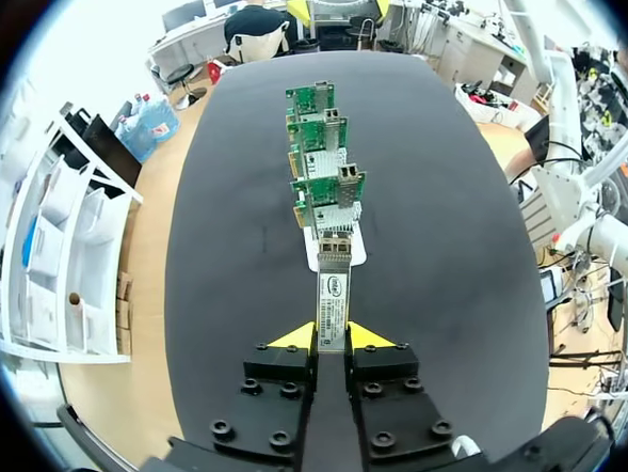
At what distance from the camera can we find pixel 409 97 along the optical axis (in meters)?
0.441

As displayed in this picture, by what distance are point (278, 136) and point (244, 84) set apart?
0.275 meters

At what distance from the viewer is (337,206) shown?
8.62 inches

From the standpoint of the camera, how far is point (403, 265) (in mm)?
300

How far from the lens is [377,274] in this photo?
29.9 cm

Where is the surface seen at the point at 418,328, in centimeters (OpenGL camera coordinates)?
(14.1, -12.7, -26.5)

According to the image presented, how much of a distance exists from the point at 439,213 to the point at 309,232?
0.214 metres

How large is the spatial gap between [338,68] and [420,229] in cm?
50.7

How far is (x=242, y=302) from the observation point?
296 mm

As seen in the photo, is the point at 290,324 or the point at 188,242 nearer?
the point at 290,324

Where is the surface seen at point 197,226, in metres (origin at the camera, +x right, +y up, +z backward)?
(-0.198, 0.016, -0.346)

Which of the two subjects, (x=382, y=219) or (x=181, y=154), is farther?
(x=181, y=154)

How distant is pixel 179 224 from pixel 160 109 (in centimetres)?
177.1

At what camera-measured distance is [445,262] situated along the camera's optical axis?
296 mm

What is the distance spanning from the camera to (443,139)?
0.386 meters

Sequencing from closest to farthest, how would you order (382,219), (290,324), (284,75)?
(290,324)
(382,219)
(284,75)

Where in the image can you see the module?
[332,292]

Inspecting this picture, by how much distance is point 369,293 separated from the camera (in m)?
0.290
